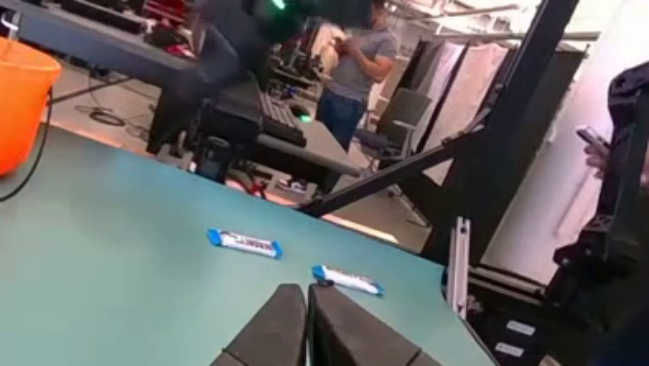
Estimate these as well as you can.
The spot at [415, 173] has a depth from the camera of 88.7 centimetres.
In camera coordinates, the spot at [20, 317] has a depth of 36.7 centimetres.
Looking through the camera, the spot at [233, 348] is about 7.3 centimetres away.
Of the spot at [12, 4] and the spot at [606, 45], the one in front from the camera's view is the spot at [12, 4].
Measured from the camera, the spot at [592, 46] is 377.5 centimetres away.
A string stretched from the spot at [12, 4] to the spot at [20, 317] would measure 90.5 centimetres.
